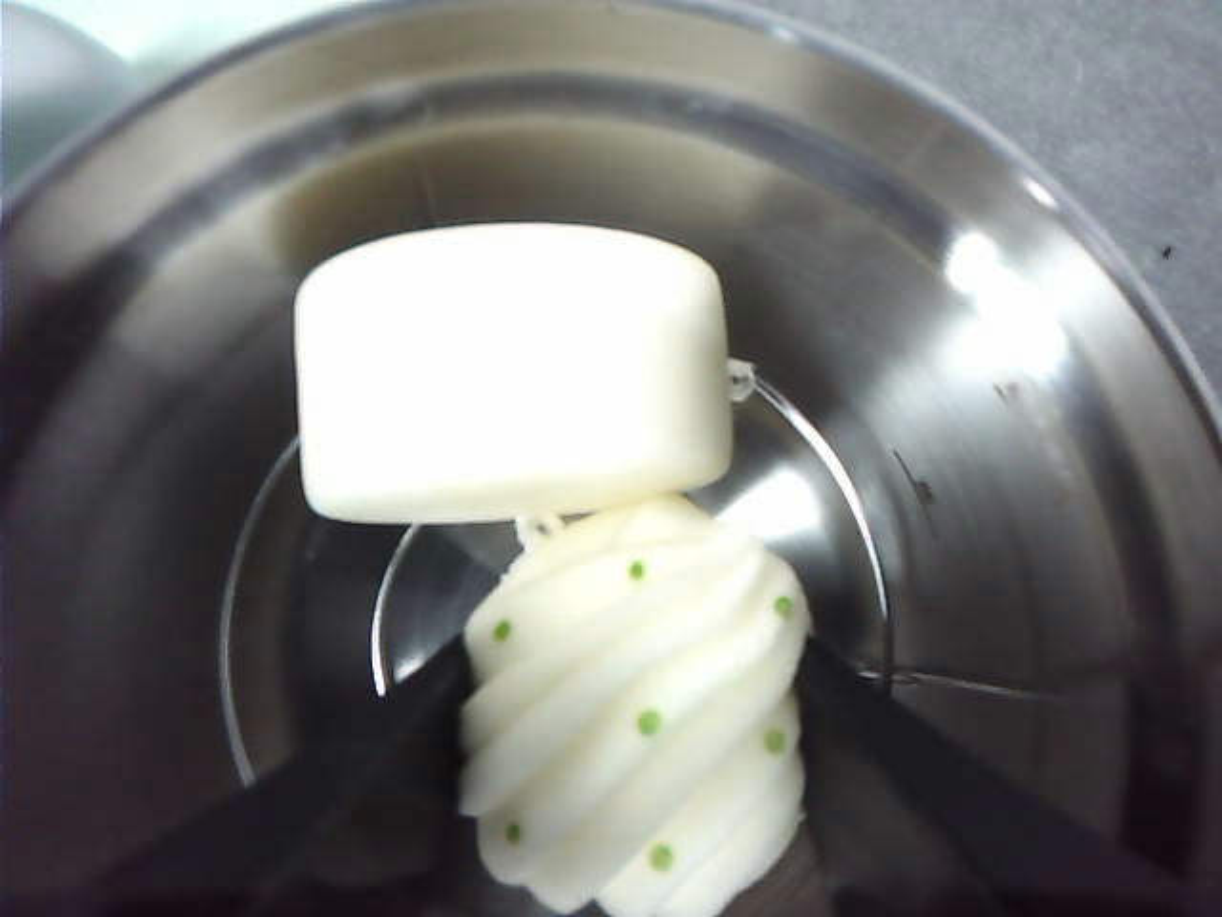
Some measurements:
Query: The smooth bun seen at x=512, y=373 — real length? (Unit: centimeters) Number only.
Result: 5.5
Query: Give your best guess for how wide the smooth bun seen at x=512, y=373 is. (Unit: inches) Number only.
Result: 1.4
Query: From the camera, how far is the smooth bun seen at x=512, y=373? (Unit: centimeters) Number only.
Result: 10.2
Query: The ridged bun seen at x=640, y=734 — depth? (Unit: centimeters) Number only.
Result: 9.7
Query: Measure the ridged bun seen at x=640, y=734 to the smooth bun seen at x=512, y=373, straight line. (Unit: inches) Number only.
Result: 1.7
